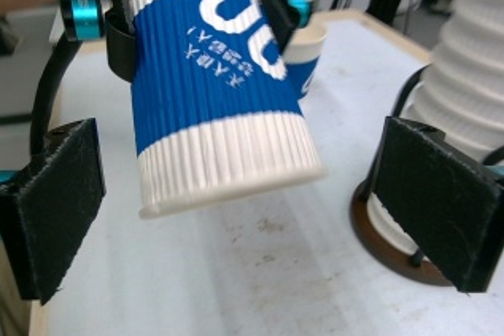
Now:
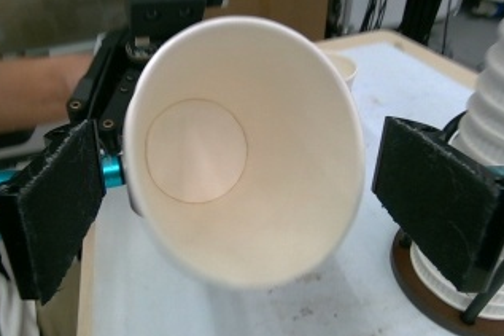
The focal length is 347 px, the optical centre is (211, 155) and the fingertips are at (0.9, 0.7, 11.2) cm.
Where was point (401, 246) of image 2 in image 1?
[359, 200]
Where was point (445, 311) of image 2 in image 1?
[396, 256]
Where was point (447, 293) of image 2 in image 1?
[398, 239]
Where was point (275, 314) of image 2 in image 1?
[239, 260]
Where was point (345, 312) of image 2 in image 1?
[305, 259]
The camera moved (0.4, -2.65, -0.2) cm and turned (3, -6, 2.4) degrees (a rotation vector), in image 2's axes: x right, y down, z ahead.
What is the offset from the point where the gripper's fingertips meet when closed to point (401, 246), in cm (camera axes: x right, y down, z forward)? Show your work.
In image 1: (359, 200)
Lens distortion: small
With the camera's turn undone = (359, 200) rotated by (-3, 6, -2.4) degrees = (408, 214)
Parallax in y = 214 - 246 = -32 px
Pixels from centre = 214 - 155 = 59 px
Depth = (focal length * move down - pixels from centre * move ahead) / parallax = (347 * (-2.65) - 59 * (-0.2)) / (-32) = (-919.55 - (-11.8)) / (-32) = -907.75 / (-32) = 28.4 cm
Right of the camera: about 15.7 cm
Down from the camera: about 7.5 cm
From the fingertips = (right, down, depth) - fingertips = (15.7, 7.5, 28.4) - (0.9, 0.7, 11.2) = (14.8, 6.8, 17.2) cm
Would the fingertips close on that exact spot? no
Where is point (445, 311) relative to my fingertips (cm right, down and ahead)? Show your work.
In image 1: (396, 256)
Lens distortion: small
With the camera's turn undone = (396, 256) rotated by (-3, 6, -2.4) degrees = (454, 274)
Parallax in y = 274 - 311 = -37 px
Pixels from centre = 274 - 155 = 119 px
Depth = (focal length * move down - pixels from centre * move ahead) / parallax = (347 * (-2.65) - 119 * (-0.2)) / (-37) = (-919.55 - (-23.8)) / (-37) = -895.75 / (-37) = 24.2 cm
Right of the camera: about 16.6 cm
Down from the camera: about 11.0 cm
From the fingertips = (right, down, depth) - fingertips = (16.6, 11.0, 24.2) - (0.9, 0.7, 11.2) = (15.7, 10.3, 13.0) cm
Would the fingertips close on that exact spot? no
